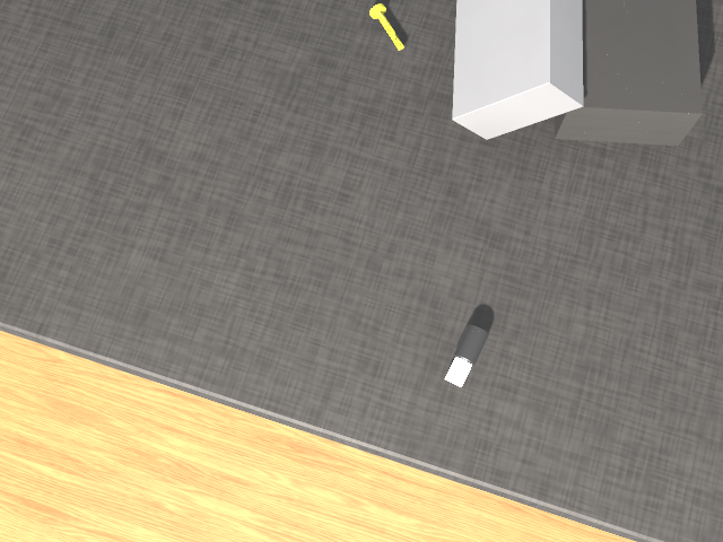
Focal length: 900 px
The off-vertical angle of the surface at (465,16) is 45 deg.
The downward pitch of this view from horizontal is 72 deg.
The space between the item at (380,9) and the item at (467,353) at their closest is 8.1 inches.
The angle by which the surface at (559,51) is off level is 45 deg.
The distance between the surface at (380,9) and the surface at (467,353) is 10.1 inches.
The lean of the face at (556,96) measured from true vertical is 1 deg.
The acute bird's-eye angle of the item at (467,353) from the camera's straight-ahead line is 27 deg.
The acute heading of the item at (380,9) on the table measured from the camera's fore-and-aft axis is 28 deg.
